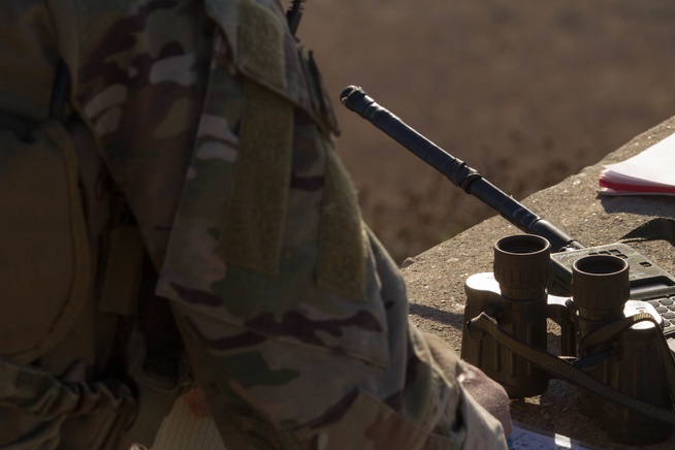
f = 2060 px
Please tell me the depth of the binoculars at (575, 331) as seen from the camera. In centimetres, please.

About 155.9 cm from the camera.

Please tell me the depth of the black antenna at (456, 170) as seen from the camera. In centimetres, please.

About 178.8 cm from the camera.

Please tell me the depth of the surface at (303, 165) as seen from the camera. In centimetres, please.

About 112.1 cm from the camera.

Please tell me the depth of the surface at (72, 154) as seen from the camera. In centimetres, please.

About 109.7 cm from the camera.

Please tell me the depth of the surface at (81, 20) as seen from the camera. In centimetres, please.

About 108.1 cm from the camera.

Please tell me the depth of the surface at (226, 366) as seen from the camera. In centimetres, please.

About 112.6 cm from the camera.

